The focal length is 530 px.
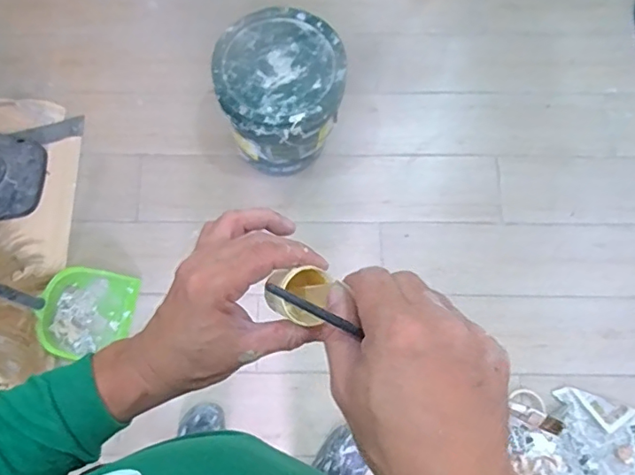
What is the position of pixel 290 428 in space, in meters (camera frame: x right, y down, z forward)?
(-0.070, 0.482, 1.323)

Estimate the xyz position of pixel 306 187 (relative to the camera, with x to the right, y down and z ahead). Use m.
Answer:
(-0.031, -0.140, 1.495)

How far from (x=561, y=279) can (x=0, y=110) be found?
1624mm

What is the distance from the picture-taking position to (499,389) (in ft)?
0.903

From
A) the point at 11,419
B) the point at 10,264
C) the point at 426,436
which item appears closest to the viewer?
the point at 426,436

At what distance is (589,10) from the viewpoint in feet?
5.689

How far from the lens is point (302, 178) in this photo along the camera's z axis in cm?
150.1

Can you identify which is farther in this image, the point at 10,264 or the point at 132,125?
the point at 132,125

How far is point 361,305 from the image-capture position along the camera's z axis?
28.8 cm

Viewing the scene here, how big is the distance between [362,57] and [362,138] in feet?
0.885

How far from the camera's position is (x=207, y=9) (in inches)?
66.34

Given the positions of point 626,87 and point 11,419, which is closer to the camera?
point 11,419

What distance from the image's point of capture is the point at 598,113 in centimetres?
162.1

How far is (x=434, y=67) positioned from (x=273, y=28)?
1.932 feet

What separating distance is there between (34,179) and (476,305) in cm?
124.9

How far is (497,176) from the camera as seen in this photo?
5.008 ft

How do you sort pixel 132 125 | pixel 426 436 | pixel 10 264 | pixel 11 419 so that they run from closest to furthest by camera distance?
pixel 426 436 → pixel 11 419 → pixel 10 264 → pixel 132 125

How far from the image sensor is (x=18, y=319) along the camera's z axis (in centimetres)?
130.3

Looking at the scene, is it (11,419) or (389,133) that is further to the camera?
(389,133)

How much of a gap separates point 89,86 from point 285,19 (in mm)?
631

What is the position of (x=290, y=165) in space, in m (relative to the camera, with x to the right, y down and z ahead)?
(-0.076, -0.192, 1.442)

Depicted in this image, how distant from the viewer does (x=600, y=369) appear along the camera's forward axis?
138.8 cm

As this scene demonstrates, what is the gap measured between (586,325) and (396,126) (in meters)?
0.735
